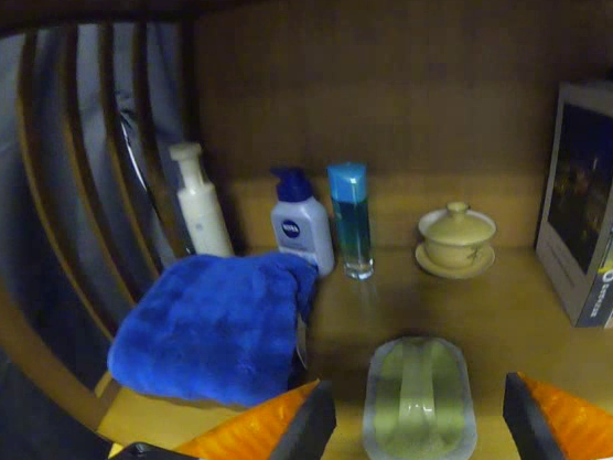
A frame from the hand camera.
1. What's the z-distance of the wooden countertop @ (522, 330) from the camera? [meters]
0.280 m
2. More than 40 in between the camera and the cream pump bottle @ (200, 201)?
No
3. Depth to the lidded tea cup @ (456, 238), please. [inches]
13.4 in
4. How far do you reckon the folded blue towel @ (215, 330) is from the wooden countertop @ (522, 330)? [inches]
10.8 in
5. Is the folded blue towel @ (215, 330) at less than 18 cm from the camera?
No
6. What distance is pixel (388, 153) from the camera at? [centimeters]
40.9 cm
